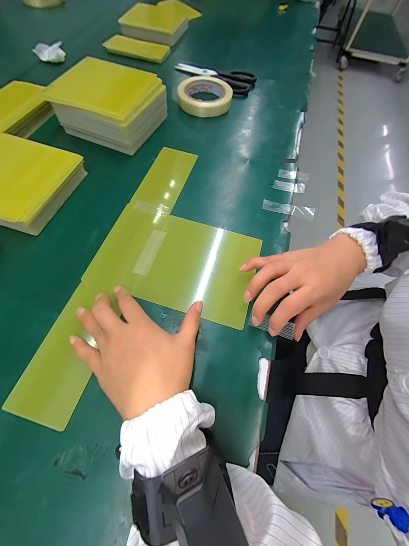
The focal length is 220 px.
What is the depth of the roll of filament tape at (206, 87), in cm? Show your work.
Opposite edges: (177, 96), (232, 96)
True span ≈ 11.8 cm
Apparent span = 232 − 177 = 55 px
Distance from the camera = focal length × true span ÷ apparent span = 220 × 11.8 ÷ 55 = 47.2 cm
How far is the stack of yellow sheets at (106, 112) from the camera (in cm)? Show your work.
Opposite edges: (51, 83), (163, 121)
True span ≈ 21.1 cm
Apparent span = √((163 − 51)² + (121 − 83)²) = 118 px
Distance from the camera = focal length × true span ÷ apparent span = 220 × 21.1 ÷ 118 = 39.3 cm
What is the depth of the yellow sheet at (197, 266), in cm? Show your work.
Opposite edges: (136, 286), (245, 320)
True span ≈ 15.5 cm
Apparent span = √((245 − 136)² + (320 − 286)²) = 114 px
Distance from the camera = focal length × true span ÷ apparent span = 220 × 15.5 ÷ 114 = 29.9 cm
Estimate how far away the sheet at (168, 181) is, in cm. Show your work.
Opposite edges: (178, 150), (148, 211)
True span ≈ 11.3 cm
Apparent span = √((178 − 148)² + (211 − 150)²) = 68 px
Distance from the camera = focal length × true span ÷ apparent span = 220 × 11.3 ÷ 68 = 36.6 cm
